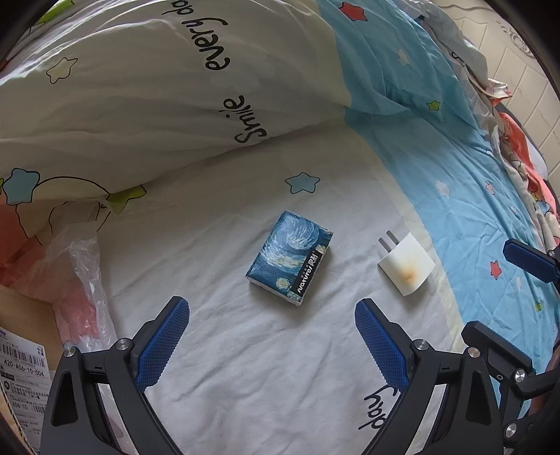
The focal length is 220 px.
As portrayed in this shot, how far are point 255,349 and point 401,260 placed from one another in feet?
0.461

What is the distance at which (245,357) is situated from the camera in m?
0.150

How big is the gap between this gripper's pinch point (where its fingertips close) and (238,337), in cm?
5.7

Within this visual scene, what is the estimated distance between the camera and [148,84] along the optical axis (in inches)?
4.81

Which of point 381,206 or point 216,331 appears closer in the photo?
point 216,331

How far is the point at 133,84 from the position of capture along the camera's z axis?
0.116 meters

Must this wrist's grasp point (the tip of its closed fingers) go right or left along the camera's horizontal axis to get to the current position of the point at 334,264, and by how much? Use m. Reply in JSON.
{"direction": "right", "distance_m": 0.054}

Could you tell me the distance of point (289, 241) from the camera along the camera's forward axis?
6.53 inches

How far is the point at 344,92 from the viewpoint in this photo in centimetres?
19.3

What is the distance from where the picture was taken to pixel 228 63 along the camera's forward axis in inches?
5.27

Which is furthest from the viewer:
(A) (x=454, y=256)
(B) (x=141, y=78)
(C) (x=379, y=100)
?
(C) (x=379, y=100)

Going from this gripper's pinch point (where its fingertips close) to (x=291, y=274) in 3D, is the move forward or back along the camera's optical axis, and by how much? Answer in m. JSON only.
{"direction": "forward", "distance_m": 0.024}

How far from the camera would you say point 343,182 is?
21.7 centimetres

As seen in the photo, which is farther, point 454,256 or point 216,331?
point 454,256

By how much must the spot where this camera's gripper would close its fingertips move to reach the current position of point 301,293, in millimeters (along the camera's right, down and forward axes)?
(21, 4, 20)

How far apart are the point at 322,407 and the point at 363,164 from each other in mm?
254

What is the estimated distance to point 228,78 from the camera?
0.476ft

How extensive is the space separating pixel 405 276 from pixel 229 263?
15.2 cm

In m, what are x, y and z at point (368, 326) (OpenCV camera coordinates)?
(0.048, 0.043, 0.093)

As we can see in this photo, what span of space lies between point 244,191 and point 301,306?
121 millimetres

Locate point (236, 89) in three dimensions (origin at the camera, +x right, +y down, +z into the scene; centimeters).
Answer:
(-3.2, -13.4, 15.7)

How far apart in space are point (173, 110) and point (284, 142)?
13.4cm

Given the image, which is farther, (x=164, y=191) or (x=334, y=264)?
(x=164, y=191)

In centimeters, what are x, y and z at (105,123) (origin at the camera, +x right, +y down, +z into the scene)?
(-14.7, -10.3, 12.7)

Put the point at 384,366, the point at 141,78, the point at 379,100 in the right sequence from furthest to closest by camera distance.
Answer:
the point at 379,100 > the point at 141,78 > the point at 384,366

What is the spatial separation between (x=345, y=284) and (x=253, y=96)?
19.0cm

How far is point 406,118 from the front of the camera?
0.853 feet
